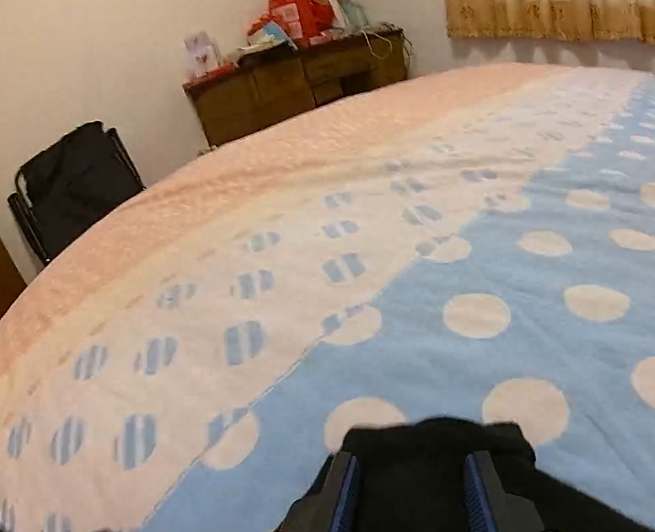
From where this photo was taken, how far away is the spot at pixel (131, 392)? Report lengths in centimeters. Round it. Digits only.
20
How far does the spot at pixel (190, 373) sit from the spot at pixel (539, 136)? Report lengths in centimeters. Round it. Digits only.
38
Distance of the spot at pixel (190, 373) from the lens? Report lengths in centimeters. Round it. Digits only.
19
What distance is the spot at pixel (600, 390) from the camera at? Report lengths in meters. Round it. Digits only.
0.11
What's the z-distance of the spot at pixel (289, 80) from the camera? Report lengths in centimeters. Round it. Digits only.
183
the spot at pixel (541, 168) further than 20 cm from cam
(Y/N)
Y
